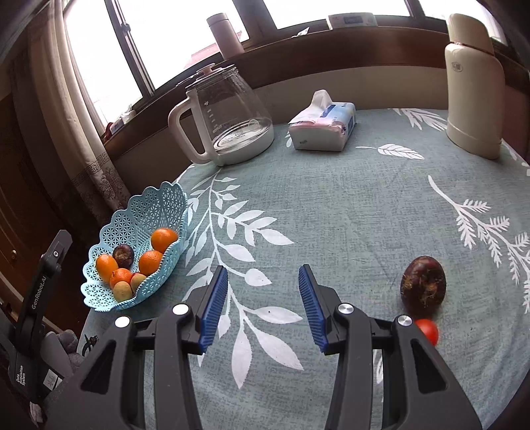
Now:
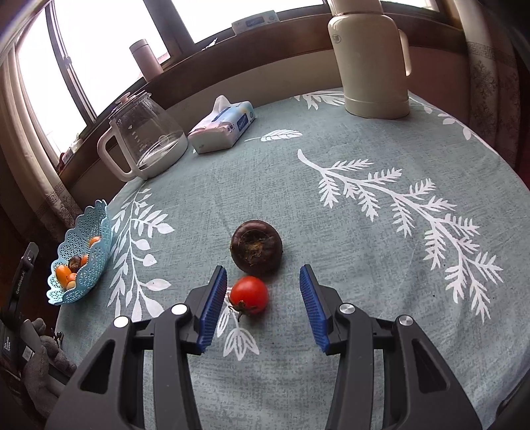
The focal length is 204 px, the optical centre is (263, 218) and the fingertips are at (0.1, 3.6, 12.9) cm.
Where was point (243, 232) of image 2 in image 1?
[424, 270]
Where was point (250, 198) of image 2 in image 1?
[393, 222]
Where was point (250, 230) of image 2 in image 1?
[430, 269]
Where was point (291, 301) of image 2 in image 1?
[449, 341]
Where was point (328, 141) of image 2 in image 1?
[452, 173]
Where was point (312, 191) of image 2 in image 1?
[453, 227]
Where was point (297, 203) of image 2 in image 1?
[443, 238]
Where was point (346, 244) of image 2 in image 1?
[484, 287]
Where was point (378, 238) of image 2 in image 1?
[501, 284]
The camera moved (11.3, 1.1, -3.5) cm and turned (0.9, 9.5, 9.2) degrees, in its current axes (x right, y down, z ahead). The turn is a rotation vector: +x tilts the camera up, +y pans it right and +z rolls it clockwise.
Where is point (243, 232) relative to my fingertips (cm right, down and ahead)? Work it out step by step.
Match in image 1: (424, 270)
Lens distortion: too large to triangulate
Depth by eye ≈ 15.8 cm
Right of the camera = (x - centre x) * depth / focal length = (243 - 263) * 15.8 / 204 = -1.5 cm
Down from the camera = (y - centre y) * depth / focal length = (232 - 218) * 15.8 / 204 = 1.1 cm
From the fingertips = (right, down, depth) - fingertips = (-1.5, 1.1, 15.8) - (0.1, 3.6, 12.9) = (-1.6, -2.5, 2.9) cm
If I closed now, would that point be between the fingertips? no
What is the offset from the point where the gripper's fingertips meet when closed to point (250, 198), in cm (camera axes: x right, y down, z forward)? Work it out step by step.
Match in image 1: (393, 222)
Lens distortion: too large to triangulate
Depth by eye ≈ 22.8 cm
Right of the camera = (x - centre x) * depth / focal length = (250 - 263) * 22.8 / 204 = -1.5 cm
Down from the camera = (y - centre y) * depth / focal length = (198 - 218) * 22.8 / 204 = -2.2 cm
From the fingertips = (right, down, depth) - fingertips = (-1.5, -2.2, 22.8) - (0.1, 3.6, 12.9) = (-1.6, -5.8, 9.9) cm
If I closed now, would that point be between the fingertips? no
